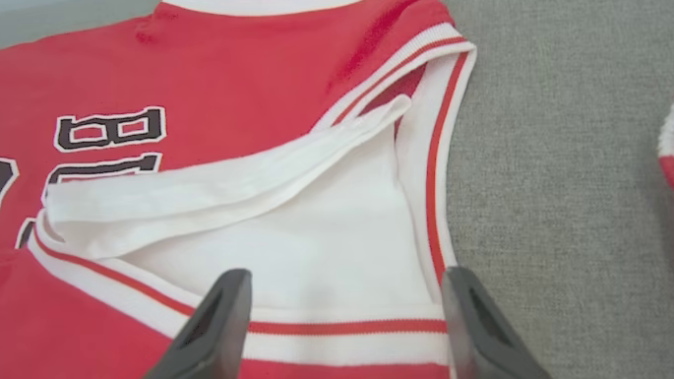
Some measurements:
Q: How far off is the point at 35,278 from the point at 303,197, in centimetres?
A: They're about 11.1 cm apart.
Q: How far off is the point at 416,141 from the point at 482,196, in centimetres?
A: They're about 3.4 cm apart.
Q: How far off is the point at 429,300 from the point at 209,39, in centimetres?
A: They're about 18.4 cm apart.
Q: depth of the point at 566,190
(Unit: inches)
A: It's roughly 6.4 in from the lens.
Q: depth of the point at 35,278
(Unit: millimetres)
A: Somewhere near 191 mm.
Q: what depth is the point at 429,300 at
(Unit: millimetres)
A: 146 mm.
